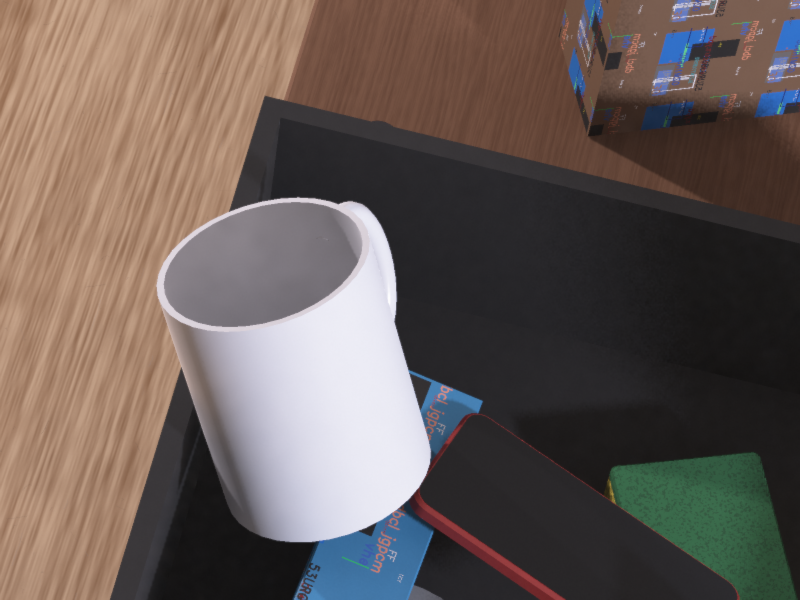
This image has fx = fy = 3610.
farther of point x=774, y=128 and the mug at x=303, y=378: Point x=774, y=128.
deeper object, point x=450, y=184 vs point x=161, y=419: Point x=161, y=419.
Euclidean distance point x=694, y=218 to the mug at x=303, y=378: 0.2 m.
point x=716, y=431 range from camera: 1.7 m.
